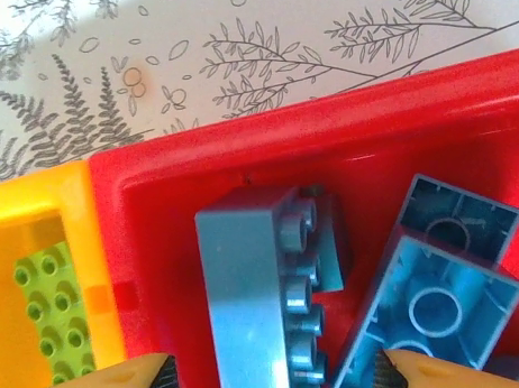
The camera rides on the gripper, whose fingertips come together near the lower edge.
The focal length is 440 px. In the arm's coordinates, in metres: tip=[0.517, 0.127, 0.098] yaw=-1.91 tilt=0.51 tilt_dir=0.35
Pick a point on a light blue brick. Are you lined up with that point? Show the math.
Light blue brick: pixel (440, 305)
Going straight down, the gripper lands at: (292, 351)
Error right in the picture ≈ 0.034 m
Error up in the picture ≈ 0.009 m
Picture right, in the arm's axes = (cos(yaw), sin(yaw)) = (cos(-1.91), sin(-1.91)) = (-0.333, -0.943)
Picture up, in the arm's axes = (-sin(yaw), cos(yaw)) = (0.943, -0.333)
Move = error right × picture right + error up × picture up = 0.034 × (-0.333, -0.943) + 0.009 × (0.943, -0.333) = (-0.003, -0.035) m
New position = tip + move = (0.517, 0.127) + (-0.003, -0.035) = (0.514, 0.092) m
Length of the move = √((-0.003)² + (-0.035)²) = 0.035 m
Lined up (within 0.02 m)? 0.035 ≥ 0.02, so no
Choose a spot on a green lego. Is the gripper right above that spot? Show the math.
Green lego: pixel (44, 273)
Going straight down, the gripper lands at: (292, 351)
Error right in the picture ≈ -0.118 m
Error up in the picture ≈ 0.005 m
Picture right, in the arm's axes = (cos(yaw), sin(yaw)) = (cos(-1.91), sin(-1.91)) = (-0.333, -0.943)
Picture up, in the arm's axes = (-sin(yaw), cos(yaw)) = (0.943, -0.333)
Move = error right × picture right + error up × picture up = -0.118 × (-0.333, -0.943) + 0.005 × (0.943, -0.333) = (0.044, 0.110) m
New position = tip + move = (0.517, 0.127) + (0.044, 0.110) = (0.561, 0.237) m
Length of the move = √(0.044² + 0.110²) = 0.118 m
Lined up (within 0.02 m)? 0.118 ≥ 0.02, so no
